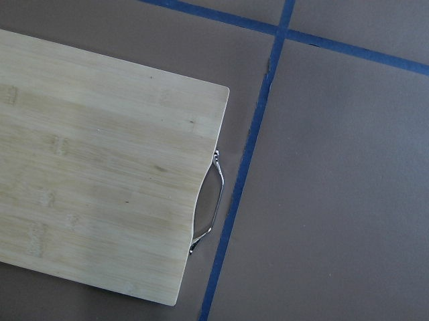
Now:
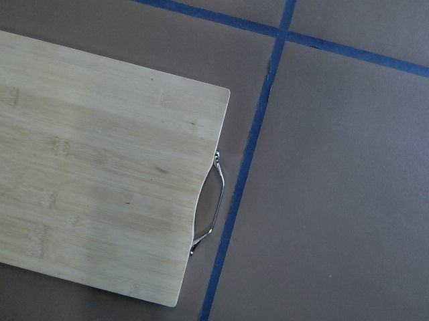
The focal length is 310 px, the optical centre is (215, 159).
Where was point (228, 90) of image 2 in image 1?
[228, 88]
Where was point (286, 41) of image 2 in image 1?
[285, 39]
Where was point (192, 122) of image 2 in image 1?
[192, 121]
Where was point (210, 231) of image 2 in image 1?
[210, 229]
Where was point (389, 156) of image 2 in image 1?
[389, 154]
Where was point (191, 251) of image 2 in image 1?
[190, 250]
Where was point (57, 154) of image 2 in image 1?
[57, 153]
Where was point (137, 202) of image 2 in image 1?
[136, 201]
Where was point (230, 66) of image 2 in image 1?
[230, 64]
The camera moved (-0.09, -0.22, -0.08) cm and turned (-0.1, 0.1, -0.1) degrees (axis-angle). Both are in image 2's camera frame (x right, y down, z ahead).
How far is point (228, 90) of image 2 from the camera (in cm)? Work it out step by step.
In image 1: (228, 88)
Lens distortion: small
Corrected for the turn = (228, 88) rotated by (0.1, -0.1, 0.1) degrees = (228, 87)
Parallax in y = 87 - 90 = -3 px, too small to triangulate
Estimated depth ≈ 32.3 cm
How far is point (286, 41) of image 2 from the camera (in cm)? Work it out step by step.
In image 1: (285, 39)
Lens distortion: small
Corrected for the turn = (285, 39) rotated by (0.1, -0.1, 0.1) degrees = (285, 39)
Parallax in y = 39 - 41 = -2 px, too small to triangulate
Estimated depth ≈ 32.6 cm
